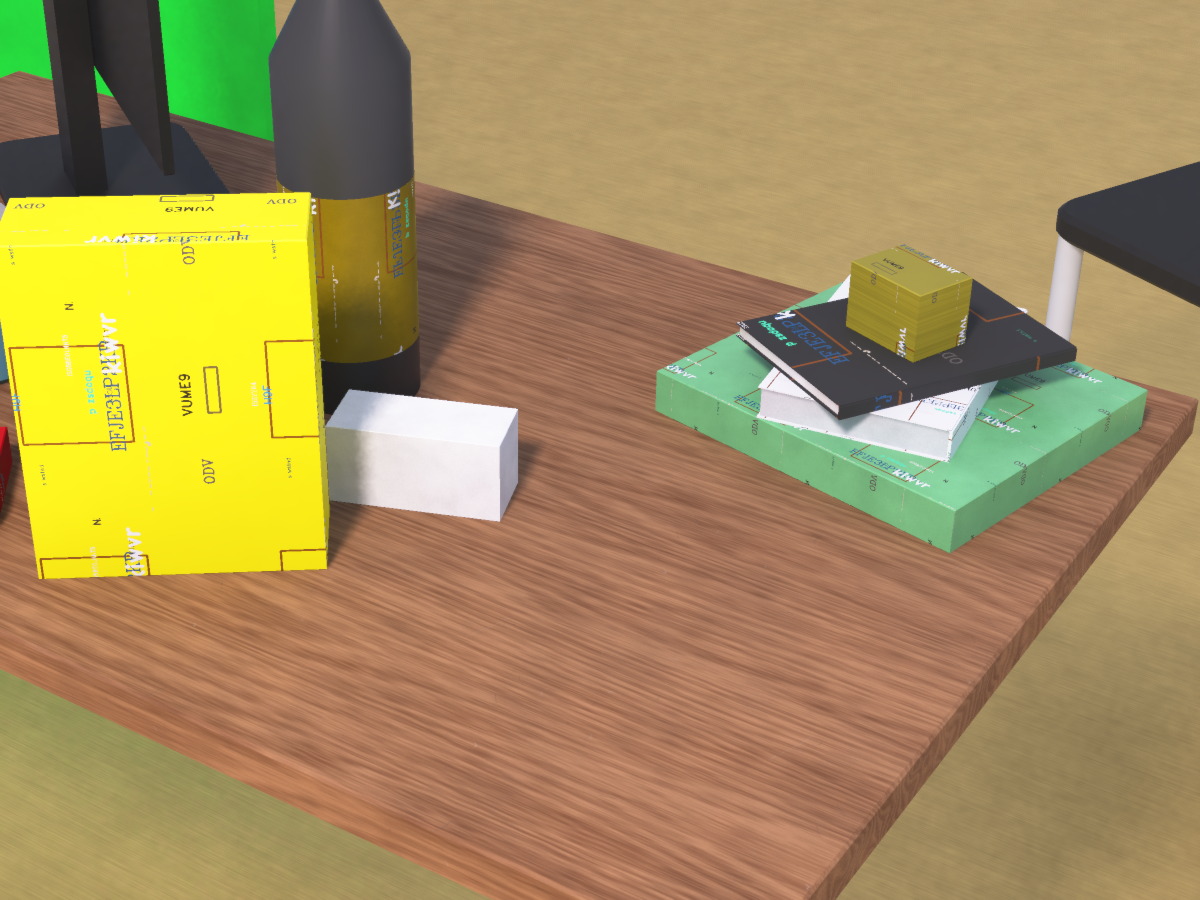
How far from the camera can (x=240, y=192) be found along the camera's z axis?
1.648 m

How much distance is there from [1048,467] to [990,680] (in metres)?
0.191

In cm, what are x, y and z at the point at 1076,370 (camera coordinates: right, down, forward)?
(31.7, -5.3, 134.1)

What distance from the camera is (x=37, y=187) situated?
5.327 ft

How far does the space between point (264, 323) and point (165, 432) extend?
0.089 metres

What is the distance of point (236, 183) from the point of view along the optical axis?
5.457 feet

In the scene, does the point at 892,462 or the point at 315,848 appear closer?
the point at 892,462

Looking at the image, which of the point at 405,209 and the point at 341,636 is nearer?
the point at 341,636

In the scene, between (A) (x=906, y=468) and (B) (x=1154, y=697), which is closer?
(A) (x=906, y=468)

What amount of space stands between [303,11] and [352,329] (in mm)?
205

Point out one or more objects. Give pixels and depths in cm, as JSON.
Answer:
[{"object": "block", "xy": [422, 455], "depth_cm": 121.1}, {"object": "box", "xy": [908, 302], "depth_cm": 126.2}]

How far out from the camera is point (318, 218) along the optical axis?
126.2 cm

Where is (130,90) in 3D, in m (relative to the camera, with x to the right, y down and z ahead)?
(-0.338, -0.259, 1.450)

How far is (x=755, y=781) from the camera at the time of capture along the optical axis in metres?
1.019

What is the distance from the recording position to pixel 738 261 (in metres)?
3.040

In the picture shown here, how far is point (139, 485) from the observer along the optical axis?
113.6cm

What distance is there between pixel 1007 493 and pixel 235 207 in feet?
1.614

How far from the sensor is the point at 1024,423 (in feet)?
4.192
